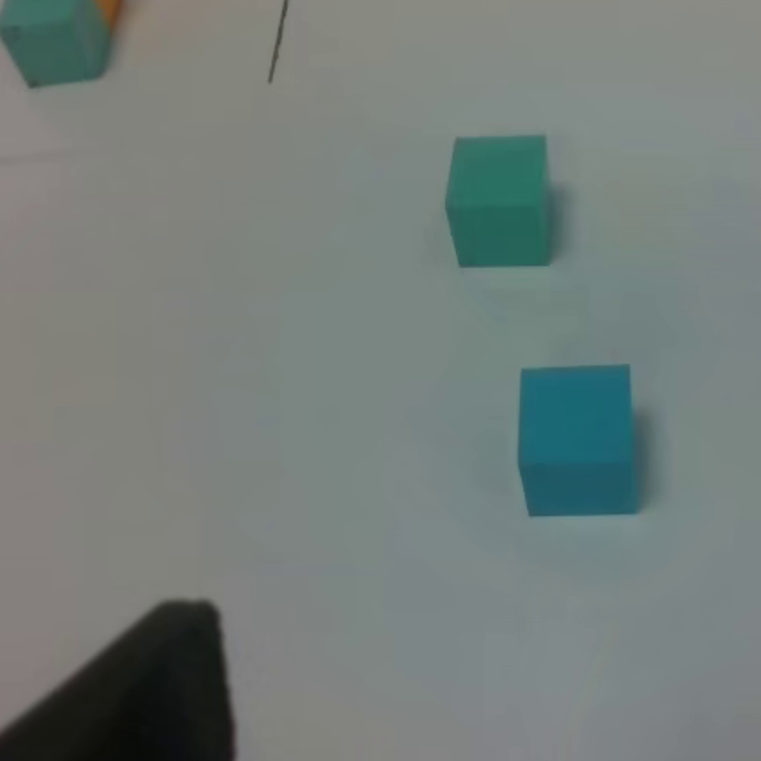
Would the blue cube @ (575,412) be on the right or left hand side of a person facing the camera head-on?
Left.
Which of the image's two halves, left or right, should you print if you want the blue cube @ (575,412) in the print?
Right.
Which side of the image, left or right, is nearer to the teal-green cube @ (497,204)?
Right.
